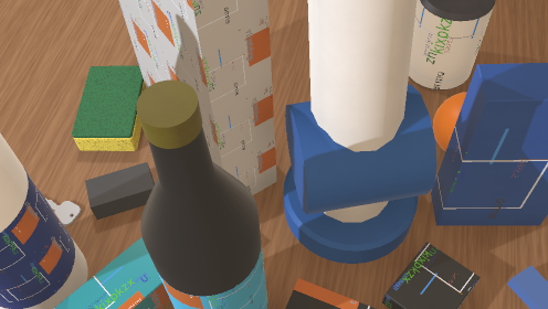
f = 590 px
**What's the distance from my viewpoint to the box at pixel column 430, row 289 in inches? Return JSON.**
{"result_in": 20.3}

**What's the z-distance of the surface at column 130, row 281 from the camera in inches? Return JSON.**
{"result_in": 19.9}

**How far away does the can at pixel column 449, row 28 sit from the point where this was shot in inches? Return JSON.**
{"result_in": 23.4}

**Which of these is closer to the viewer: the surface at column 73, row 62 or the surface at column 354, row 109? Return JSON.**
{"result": "surface at column 354, row 109"}

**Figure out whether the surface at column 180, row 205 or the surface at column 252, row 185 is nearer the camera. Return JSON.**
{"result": "surface at column 180, row 205"}

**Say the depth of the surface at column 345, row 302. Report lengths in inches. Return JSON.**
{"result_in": 19.8}

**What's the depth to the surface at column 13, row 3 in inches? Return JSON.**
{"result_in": 31.0}

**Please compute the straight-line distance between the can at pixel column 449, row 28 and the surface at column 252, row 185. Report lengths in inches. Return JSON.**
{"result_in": 9.8}

